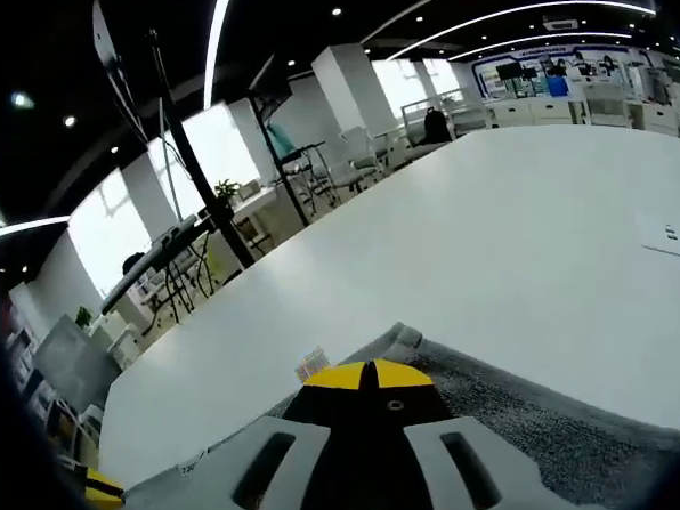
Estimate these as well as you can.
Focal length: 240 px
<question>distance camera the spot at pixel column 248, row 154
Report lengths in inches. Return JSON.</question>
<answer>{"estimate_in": 158.2}</answer>
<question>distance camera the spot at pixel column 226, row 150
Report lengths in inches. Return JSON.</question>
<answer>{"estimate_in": 149.5}</answer>
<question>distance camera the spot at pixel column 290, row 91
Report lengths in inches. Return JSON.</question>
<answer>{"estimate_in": 46.8}</answer>
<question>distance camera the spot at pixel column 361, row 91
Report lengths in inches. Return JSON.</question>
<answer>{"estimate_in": 133.6}</answer>
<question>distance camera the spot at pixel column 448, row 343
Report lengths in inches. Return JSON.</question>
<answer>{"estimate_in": 4.6}</answer>
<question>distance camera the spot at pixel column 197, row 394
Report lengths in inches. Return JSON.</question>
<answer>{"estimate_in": 6.4}</answer>
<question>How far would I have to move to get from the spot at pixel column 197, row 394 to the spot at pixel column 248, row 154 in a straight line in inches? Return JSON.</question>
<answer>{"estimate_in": 182.3}</answer>
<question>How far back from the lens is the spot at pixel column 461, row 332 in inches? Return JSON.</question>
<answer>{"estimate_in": 4.7}</answer>
